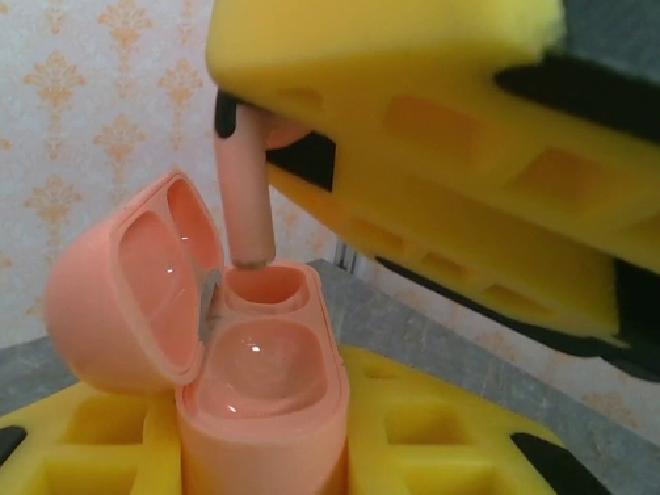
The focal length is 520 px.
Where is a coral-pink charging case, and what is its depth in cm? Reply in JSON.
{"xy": [125, 286], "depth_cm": 5.3}
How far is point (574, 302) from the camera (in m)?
0.07
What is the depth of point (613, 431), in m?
0.54
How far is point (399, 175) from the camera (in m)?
0.08
